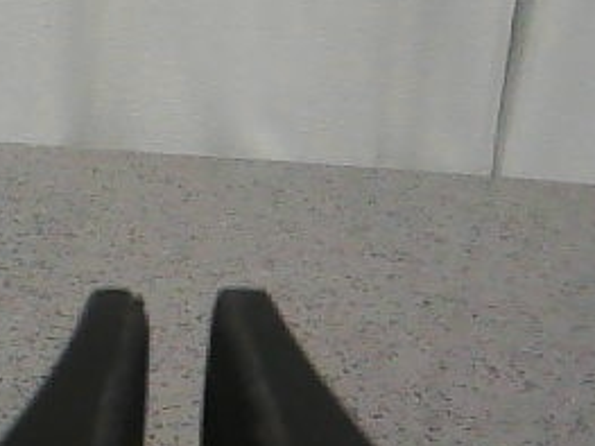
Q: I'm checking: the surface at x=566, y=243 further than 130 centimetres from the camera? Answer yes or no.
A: no
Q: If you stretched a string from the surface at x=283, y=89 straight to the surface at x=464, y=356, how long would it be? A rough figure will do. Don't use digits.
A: twenty-one centimetres
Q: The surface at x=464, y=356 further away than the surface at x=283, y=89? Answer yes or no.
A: no
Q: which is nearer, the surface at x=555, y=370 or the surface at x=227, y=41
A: the surface at x=555, y=370
